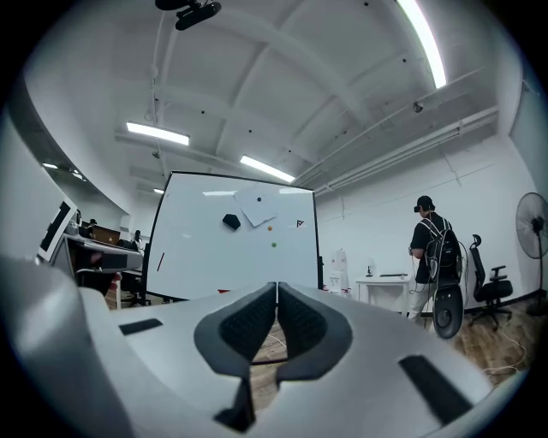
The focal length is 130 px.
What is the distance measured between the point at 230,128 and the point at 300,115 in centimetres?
153.2

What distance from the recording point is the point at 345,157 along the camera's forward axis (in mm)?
2837

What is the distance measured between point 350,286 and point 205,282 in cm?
294.1

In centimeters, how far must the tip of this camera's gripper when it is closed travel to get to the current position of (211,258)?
78.2

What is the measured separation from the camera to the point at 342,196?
10.290 ft

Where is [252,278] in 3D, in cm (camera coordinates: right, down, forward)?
(-15.2, 38.4, 78.0)

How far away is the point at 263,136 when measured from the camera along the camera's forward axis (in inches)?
107.53

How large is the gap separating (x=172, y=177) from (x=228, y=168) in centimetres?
290.3

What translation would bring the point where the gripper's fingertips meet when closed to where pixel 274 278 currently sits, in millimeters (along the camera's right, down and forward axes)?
(-3, 345, 710)

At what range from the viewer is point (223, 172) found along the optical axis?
3541 mm

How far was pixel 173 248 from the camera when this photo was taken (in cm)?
69.7

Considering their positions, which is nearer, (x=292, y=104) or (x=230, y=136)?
(x=292, y=104)

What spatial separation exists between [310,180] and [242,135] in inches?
83.14

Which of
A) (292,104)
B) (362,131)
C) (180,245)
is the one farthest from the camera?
(362,131)

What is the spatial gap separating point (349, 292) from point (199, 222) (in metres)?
2.921

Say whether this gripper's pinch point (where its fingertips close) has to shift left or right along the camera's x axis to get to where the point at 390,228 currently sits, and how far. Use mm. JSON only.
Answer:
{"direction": "right", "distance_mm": 2250}

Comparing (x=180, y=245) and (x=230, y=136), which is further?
(x=230, y=136)

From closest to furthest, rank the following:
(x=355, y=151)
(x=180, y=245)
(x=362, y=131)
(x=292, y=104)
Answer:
(x=180, y=245), (x=292, y=104), (x=362, y=131), (x=355, y=151)

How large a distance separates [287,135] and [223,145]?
1.613 metres

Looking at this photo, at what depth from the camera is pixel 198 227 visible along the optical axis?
781mm

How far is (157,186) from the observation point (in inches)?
135.71

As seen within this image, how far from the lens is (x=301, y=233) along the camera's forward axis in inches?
38.11

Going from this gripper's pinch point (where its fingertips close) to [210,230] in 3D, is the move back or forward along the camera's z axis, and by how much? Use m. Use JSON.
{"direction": "forward", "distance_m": 0.691}

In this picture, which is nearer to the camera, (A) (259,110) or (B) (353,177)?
(A) (259,110)

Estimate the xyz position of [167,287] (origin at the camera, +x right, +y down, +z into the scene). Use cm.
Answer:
(-67.8, 43.3, 61.1)

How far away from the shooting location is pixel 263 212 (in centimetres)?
93.6

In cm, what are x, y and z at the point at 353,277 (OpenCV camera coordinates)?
(169.7, 129.6, 245.7)
